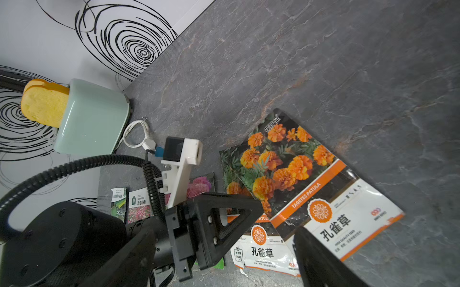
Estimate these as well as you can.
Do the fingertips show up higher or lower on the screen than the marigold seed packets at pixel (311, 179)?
lower
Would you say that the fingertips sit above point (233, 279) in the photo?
yes
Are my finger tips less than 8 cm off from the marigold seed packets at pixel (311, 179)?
no
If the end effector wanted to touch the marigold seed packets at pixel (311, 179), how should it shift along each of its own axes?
10.7 cm right, 4.0 cm down, 10.0 cm forward
